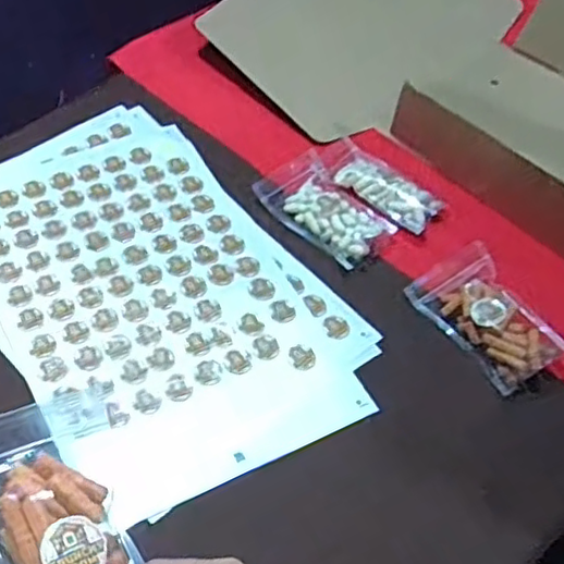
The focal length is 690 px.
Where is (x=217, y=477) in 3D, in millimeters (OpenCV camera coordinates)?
(-65, 195, 669)

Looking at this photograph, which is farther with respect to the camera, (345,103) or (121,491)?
(345,103)

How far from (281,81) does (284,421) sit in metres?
0.68

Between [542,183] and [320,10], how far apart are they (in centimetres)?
50.3

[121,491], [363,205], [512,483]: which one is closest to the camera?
[121,491]

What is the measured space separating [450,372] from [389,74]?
1.852 ft

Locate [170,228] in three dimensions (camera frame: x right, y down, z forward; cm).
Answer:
(-14.0, -6.4, 85.1)

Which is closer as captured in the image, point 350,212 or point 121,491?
point 121,491

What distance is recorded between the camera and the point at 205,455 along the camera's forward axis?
26.74 inches

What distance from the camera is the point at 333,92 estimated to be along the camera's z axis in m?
1.19

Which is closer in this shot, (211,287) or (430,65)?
(211,287)

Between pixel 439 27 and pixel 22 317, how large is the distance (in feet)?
2.53

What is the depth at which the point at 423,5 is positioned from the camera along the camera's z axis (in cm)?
115.3

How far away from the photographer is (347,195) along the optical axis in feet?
2.96

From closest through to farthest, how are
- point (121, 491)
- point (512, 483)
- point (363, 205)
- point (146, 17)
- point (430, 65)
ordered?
point (121, 491) < point (512, 483) < point (363, 205) < point (146, 17) < point (430, 65)

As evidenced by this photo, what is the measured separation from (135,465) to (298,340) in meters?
0.23

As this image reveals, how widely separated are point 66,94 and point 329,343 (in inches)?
20.21

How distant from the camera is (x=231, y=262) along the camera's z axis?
83.2 cm

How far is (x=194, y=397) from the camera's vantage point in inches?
28.25

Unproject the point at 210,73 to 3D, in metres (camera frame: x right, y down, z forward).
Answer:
(-0.105, -0.283, 0.992)

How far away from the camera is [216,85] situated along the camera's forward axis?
99.0 centimetres

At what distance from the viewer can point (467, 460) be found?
2.399ft

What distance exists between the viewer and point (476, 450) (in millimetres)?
737
